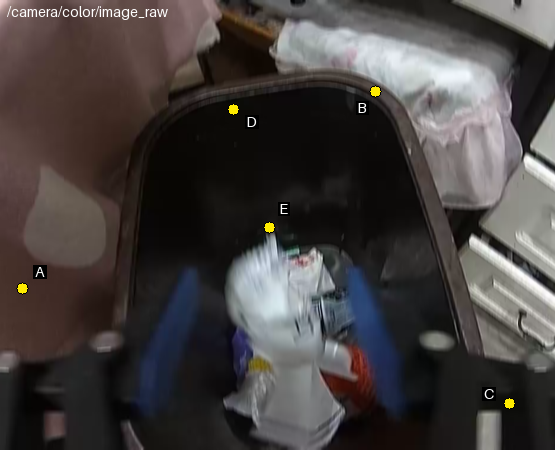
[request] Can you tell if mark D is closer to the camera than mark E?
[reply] Yes
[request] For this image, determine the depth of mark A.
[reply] 14.3 centimeters
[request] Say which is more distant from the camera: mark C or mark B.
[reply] Mark B
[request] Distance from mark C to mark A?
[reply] 19.3 centimeters
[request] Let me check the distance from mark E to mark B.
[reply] 25.9 centimeters
